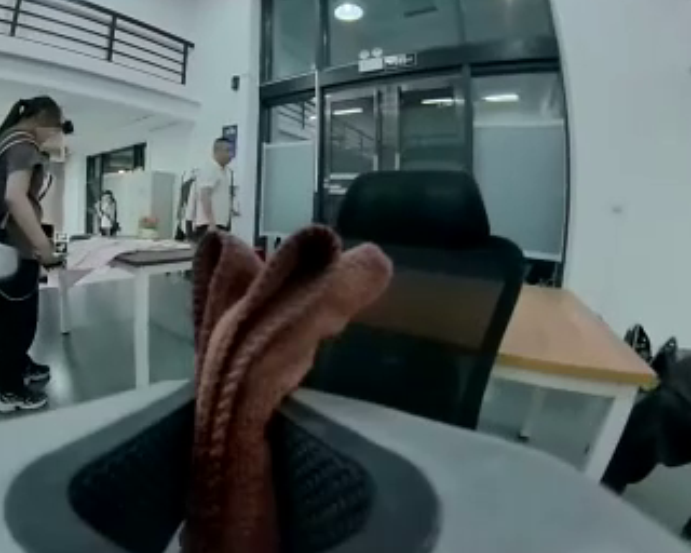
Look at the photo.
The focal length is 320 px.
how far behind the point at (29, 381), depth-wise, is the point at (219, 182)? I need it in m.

2.41

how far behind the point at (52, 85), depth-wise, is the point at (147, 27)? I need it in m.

0.94

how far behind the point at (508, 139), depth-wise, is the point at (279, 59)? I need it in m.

0.74

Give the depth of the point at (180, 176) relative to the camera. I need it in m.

4.15

